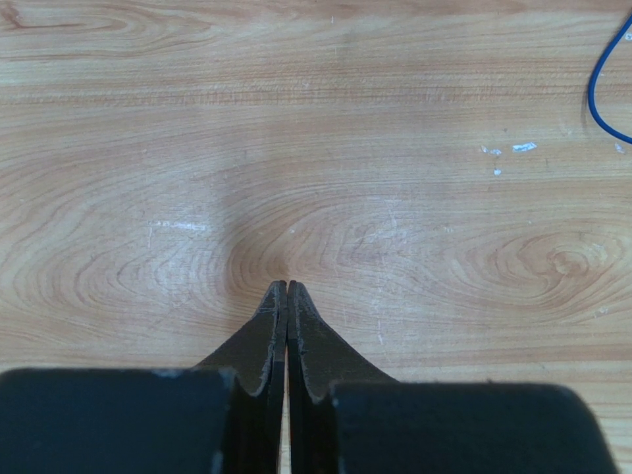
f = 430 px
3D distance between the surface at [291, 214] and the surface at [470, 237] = 69 mm.
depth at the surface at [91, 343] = 157 mm.
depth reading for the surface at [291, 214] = 159 mm.
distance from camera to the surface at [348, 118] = 156 mm.
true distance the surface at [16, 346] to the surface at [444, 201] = 171 mm.
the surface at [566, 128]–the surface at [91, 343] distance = 197 mm.
